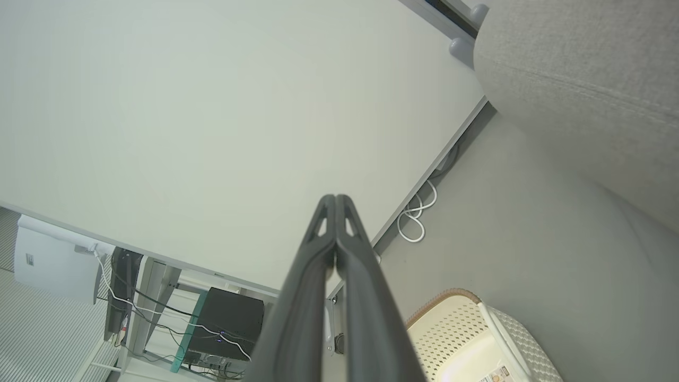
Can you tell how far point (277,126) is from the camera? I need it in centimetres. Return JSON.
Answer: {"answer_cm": 66}
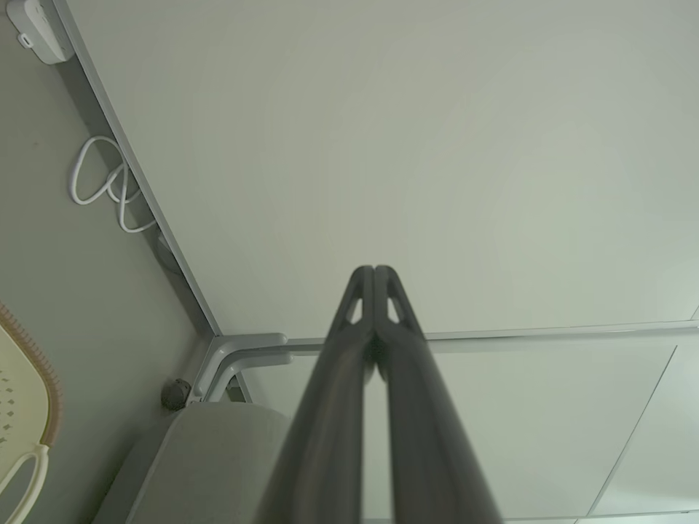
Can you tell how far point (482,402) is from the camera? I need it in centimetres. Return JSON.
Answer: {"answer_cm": 102}
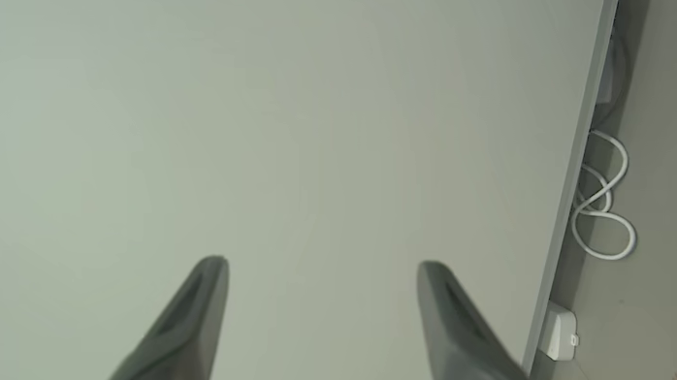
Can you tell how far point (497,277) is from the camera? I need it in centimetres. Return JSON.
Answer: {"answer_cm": 81}
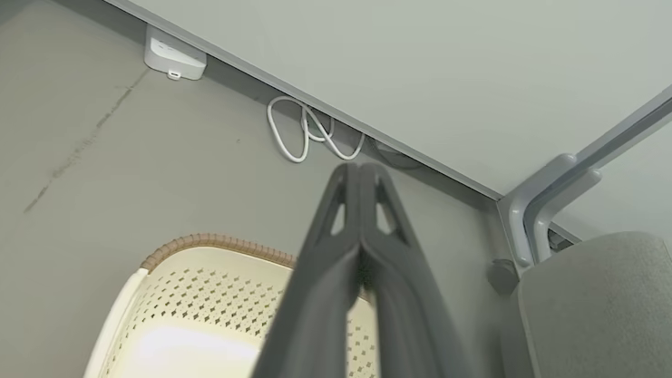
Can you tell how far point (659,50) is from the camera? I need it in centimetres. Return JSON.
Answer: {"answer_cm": 64}
